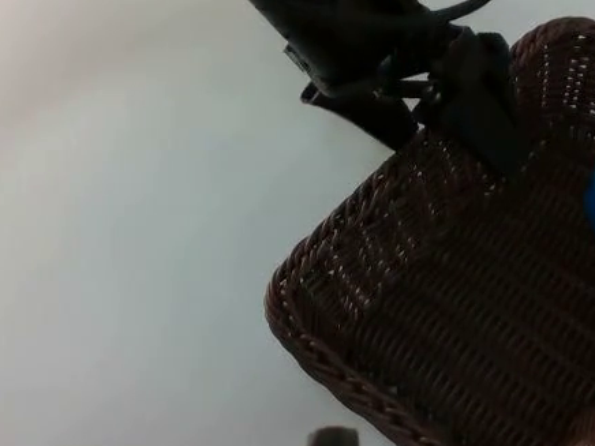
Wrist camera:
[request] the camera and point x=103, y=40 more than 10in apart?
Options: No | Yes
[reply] Yes
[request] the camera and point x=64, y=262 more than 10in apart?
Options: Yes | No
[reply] Yes
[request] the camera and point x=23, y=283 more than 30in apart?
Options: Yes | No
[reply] No
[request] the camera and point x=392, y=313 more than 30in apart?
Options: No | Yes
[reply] No
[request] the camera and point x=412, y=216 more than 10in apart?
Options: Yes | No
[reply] Yes
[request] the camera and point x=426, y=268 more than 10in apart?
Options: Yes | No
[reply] Yes
